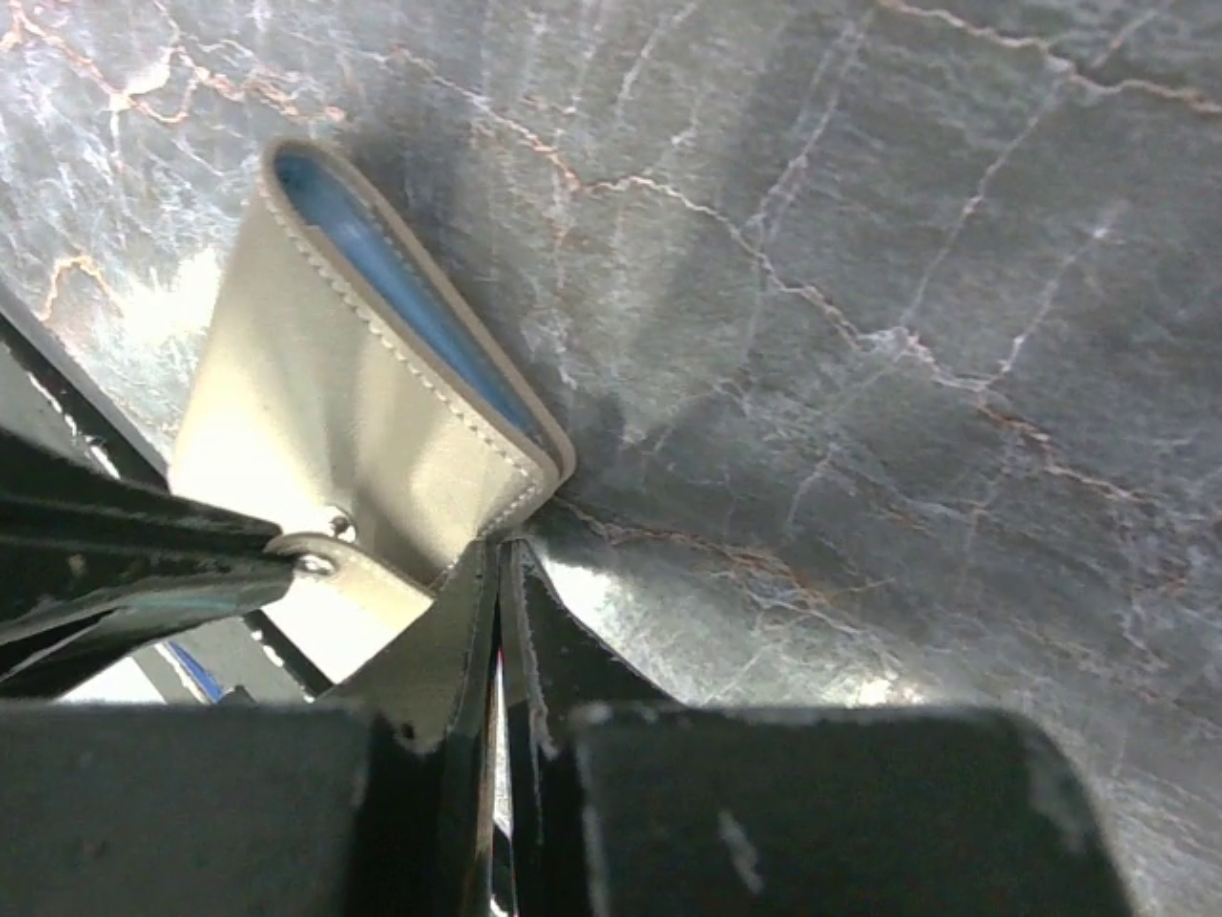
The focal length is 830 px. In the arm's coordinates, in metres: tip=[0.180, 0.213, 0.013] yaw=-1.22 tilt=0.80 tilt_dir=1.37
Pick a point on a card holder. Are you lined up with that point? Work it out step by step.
Card holder: pixel (350, 421)
Going straight down, the gripper lands at: (530, 537)
Gap right in the image ≈ -0.028 m
Gap up in the image ≈ 0.021 m
Image right, in the arm's axes = (cos(yaw), sin(yaw)) = (cos(-1.22), sin(-1.22)) = (0.344, -0.939)
Image up, in the arm's axes = (-sin(yaw), cos(yaw)) = (0.939, 0.344)
Move = gap right × image right + gap up × image up = -0.028 × (0.344, -0.939) + 0.021 × (0.939, 0.344) = (0.010, 0.034) m
New position = tip + move = (0.180, 0.213) + (0.010, 0.034) = (0.190, 0.247) m
Distance to move = √(0.010² + 0.034²) = 0.035 m
Lined up (within 0.02 m)? 0.035 ≥ 0.02, so no
